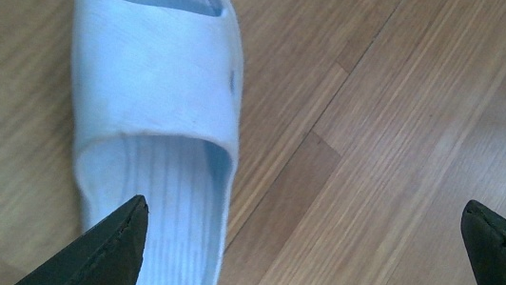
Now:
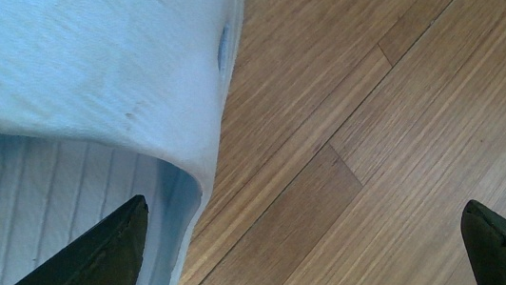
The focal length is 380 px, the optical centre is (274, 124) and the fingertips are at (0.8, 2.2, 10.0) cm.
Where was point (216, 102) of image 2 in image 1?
[233, 112]
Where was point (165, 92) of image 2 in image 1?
[208, 109]
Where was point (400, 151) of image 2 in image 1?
[366, 129]
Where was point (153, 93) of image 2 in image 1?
[203, 110]
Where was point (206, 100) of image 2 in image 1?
[228, 111]
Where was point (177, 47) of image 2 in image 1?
[210, 86]
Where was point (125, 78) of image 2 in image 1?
[190, 105]
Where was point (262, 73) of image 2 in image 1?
[261, 92]
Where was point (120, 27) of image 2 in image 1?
[183, 82]
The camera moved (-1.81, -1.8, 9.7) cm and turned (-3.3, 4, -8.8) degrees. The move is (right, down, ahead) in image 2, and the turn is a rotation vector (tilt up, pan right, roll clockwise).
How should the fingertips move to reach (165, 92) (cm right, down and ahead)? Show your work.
Same point in image 1: (208, 109)
Lens distortion: small
With the camera's turn undone = (208, 109) rotated by (3.3, -4, 8.8) degrees = (185, 75)
Parallax in x = 185 - 165 = 20 px
Pixels from centre = 185 - 274 = -89 px
Depth = (focal length * move right - pixels from centre * move ahead) / parallax = (380 * (-1.81) - (-89) * 9.7) / 20 = (-687.8 - (-863.3)) / 20 = 175.5 / 20 = 8.8 cm
Right of the camera = (x - centre x) * depth / focal length = (165 - 274) * 8.8 / 380 = -2.5 cm
Down from the camera = (y - centre y) * depth / focal length = (92 - 124) * 8.8 / 380 = -0.7 cm
From the fingertips = (right, down, depth) - fingertips = (-2.5, -0.7, 8.8) - (0.8, 2.2, 10.0) = (-3.3, -2.9, -1.2) cm
Is that point where the fingertips would close? no
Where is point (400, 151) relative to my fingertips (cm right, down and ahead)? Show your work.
Same point in image 1: (366, 129)
Lens distortion: small
With the camera's turn undone = (366, 129) rotated by (3.3, -4, 8.8) degrees = (338, 119)
Parallax in x = 338 - 400 = -62 px
Pixels from centre = 338 - 274 = 64 px
Depth = (focal length * move right - pixels from centre * move ahead) / parallax = (380 * (-1.81) - 64 * 9.7) / (-62) = (-687.8 - 620.8) / (-62) = -1308.6 / (-62) = 21.1 cm
Right of the camera = (x - centre x) * depth / focal length = (400 - 274) * 21.1 / 380 = 7.0 cm
Down from the camera = (y - centre y) * depth / focal length = (151 - 124) * 21.1 / 380 = 1.5 cm
From the fingertips = (right, down, depth) - fingertips = (7.0, 1.5, 21.1) - (0.8, 2.2, 10.0) = (6.2, -0.7, 11.1) cm
Is that point where the fingertips would close? no
